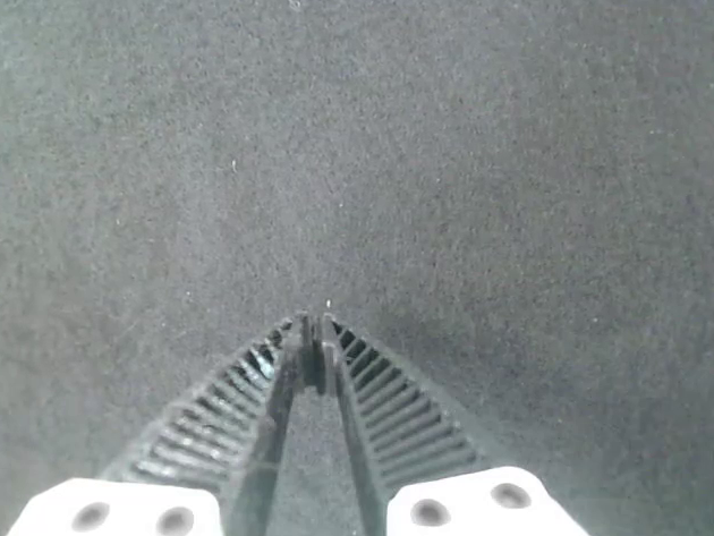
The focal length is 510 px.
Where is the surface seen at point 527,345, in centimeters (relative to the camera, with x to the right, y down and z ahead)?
(4.4, 2.0, 13.5)

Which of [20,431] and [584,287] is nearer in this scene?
[584,287]

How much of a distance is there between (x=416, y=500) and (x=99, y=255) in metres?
0.12

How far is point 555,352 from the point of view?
0.440ft

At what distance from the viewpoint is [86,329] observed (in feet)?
0.50

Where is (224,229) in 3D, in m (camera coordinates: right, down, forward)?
(-0.038, -0.011, 0.147)

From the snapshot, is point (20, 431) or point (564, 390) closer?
point (564, 390)

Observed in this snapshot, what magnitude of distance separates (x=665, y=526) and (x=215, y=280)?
13.4cm

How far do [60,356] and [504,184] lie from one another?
137 mm

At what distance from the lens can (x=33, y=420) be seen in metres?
0.15

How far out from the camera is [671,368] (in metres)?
0.13

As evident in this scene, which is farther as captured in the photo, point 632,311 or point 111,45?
point 111,45

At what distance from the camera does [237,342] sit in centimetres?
14.6

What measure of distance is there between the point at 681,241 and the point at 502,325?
49 millimetres

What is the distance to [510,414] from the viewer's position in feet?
0.44

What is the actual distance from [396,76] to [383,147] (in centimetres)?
2.0

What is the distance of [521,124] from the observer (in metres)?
0.14

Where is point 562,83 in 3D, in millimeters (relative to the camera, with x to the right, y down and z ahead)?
(54, -48, 135)

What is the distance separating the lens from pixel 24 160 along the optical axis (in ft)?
0.51

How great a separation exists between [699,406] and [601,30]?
0.10 metres

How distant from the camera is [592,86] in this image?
13.4 cm
